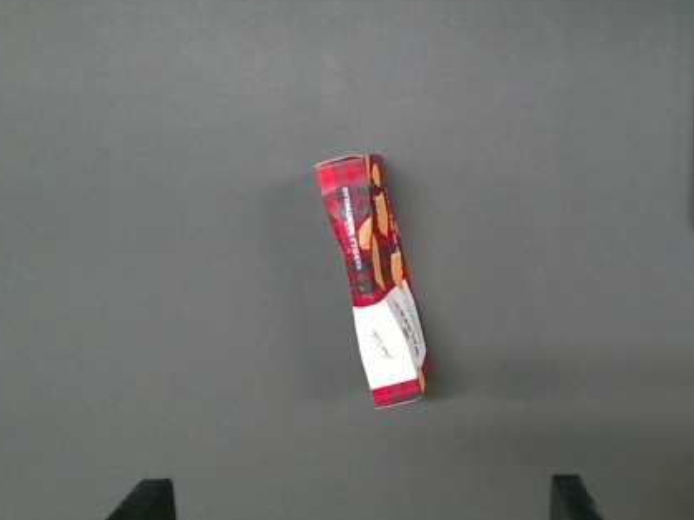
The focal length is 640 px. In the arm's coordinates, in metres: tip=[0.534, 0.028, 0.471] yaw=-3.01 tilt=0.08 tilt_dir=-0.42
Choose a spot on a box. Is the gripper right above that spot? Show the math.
Box: pixel (355, 192)
Going straight down, the gripper lands at: (421, 268)
Offset right in the picture ≈ -0.052 m
Offset up in the picture ≈ 0.073 m
Picture right, in the arm's axes = (cos(yaw), sin(yaw)) = (cos(-3.01), sin(-3.01)) = (-0.991, -0.131)
Picture up, in the arm's axes = (-sin(yaw), cos(yaw)) = (0.131, -0.991)
Move = offset right × picture right + offset up × picture up = -0.052 × (-0.991, -0.131) + 0.073 × (0.131, -0.991) = (0.061, -0.066) m
New position = tip + move = (0.534, 0.028) + (0.061, -0.066) = (0.595, -0.038) m
Distance to move = √(0.061² + (-0.066)²) = 0.090 m
Lined up (within 0.02 m)? 0.090 ≥ 0.02, so no
